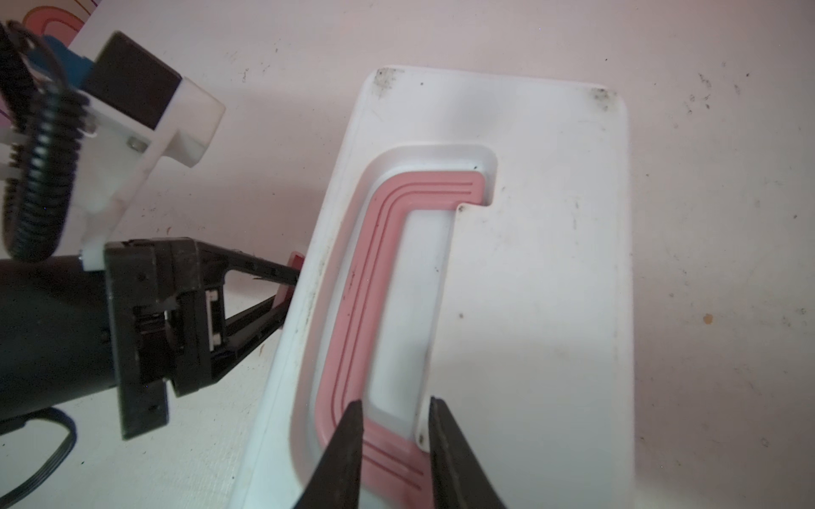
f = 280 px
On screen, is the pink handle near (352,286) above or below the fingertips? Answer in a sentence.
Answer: The pink handle near (352,286) appears above the fingertips in the shot.
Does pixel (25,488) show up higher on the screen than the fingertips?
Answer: No.
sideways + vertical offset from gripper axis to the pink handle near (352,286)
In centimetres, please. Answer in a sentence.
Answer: For the TCP to aim directly at the pink handle near (352,286), the required in-plane correction is 1.7 cm left and 1.2 cm up.
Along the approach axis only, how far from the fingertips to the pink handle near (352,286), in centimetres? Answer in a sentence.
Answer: The along-axis distance from the fingertips to the pink handle near (352,286) works out to 5.4 cm.
